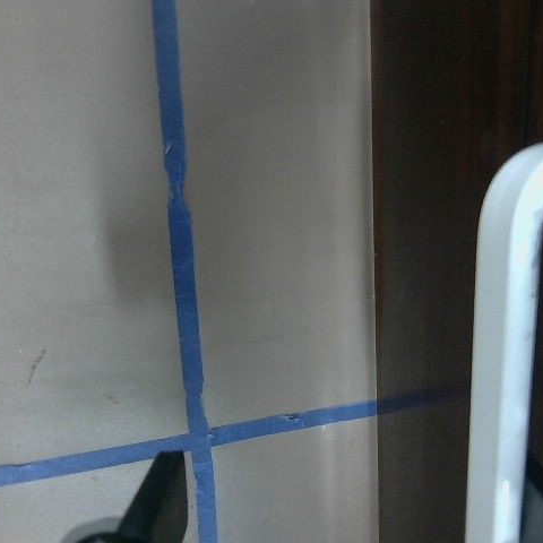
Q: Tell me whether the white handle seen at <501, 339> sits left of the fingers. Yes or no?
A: No
